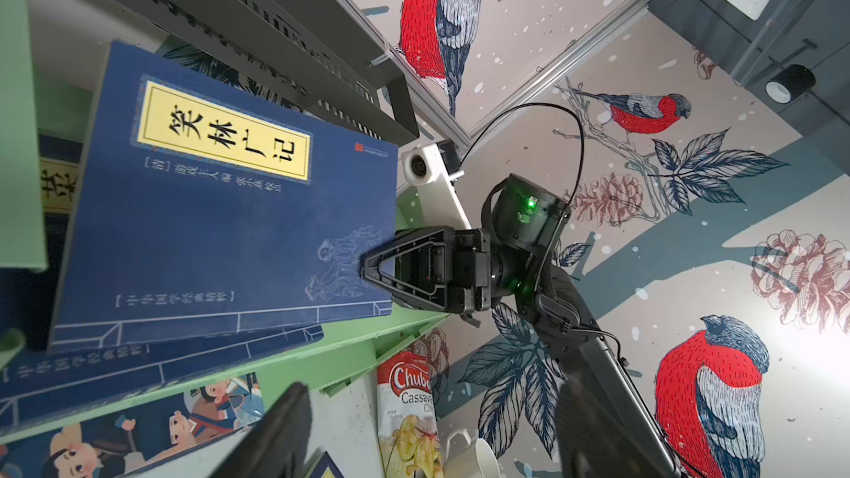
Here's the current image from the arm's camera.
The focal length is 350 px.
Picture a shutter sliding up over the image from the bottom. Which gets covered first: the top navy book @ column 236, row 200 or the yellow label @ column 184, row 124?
The top navy book
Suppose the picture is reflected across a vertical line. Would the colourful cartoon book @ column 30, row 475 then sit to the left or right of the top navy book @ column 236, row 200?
Right
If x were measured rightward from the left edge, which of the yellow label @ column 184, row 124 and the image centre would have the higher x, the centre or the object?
The centre
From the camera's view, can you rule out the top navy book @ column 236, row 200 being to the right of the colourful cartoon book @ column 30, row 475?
No
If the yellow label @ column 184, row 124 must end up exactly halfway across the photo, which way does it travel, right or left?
Right
